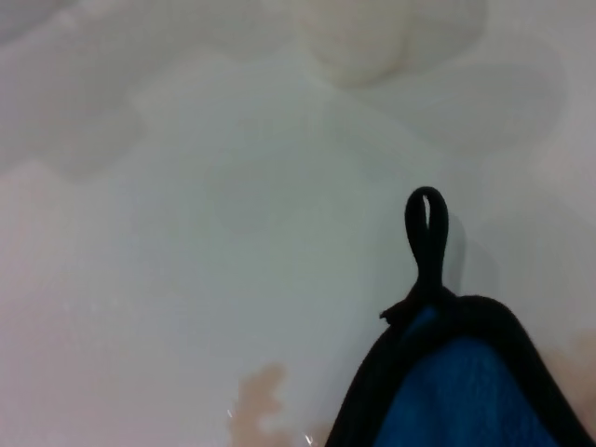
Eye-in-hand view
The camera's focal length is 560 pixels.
<question>Which is at less depth: pixel [61, 103] or pixel [311, 430]?</question>
<answer>Between pixel [61, 103] and pixel [311, 430], the one that comes first in depth is pixel [311, 430].</answer>
<question>Which is at less depth: pixel [340, 344] or pixel [369, 77]?</question>
<answer>Between pixel [340, 344] and pixel [369, 77], the one that comes first in depth is pixel [340, 344].</answer>
<question>How far does the camera sit from pixel [196, 246] (inches)?</question>
<answer>The camera sees pixel [196, 246] at a depth of 9.9 inches.</answer>
